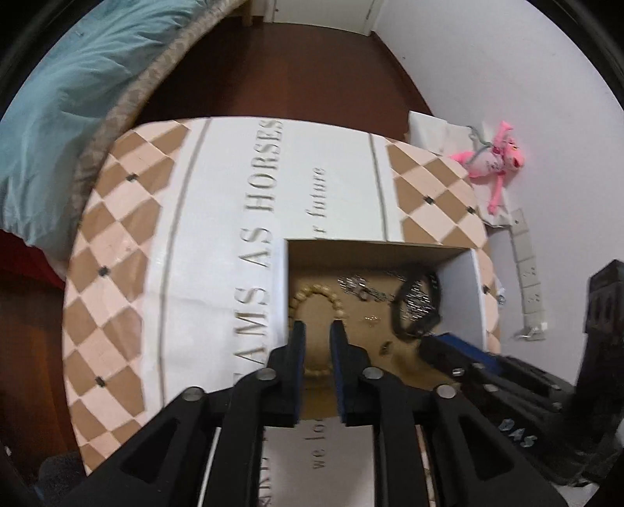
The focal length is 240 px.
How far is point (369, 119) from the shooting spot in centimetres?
95.6

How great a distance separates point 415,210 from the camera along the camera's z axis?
0.912 ft

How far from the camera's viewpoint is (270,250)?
22.9 cm

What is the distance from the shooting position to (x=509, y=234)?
632mm

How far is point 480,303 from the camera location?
0.583 feet

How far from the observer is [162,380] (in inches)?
6.85

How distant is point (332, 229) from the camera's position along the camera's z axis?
0.813 ft

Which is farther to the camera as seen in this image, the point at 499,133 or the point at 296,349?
the point at 499,133

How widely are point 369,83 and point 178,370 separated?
151.3cm

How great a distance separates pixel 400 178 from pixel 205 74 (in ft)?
4.206

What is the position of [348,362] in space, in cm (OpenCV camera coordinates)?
(1.3, 3.7, 8.6)

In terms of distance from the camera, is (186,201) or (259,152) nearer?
(186,201)

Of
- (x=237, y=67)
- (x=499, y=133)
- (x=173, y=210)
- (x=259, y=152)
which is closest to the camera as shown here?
(x=173, y=210)

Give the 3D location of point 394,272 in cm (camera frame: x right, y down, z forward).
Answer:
(8.6, 0.8, 24.4)

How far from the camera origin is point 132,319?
0.599ft

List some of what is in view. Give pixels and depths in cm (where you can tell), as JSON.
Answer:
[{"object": "desk", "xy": [129, 242], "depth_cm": 20.1}, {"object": "open cardboard box", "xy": [374, 250], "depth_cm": 18.6}, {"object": "black smartwatch", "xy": [415, 308], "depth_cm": 23.5}, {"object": "wooden bead bracelet", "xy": [315, 297]}, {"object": "silvery chain", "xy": [361, 289]}]

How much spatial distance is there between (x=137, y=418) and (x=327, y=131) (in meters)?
0.411

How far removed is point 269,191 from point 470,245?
275 mm
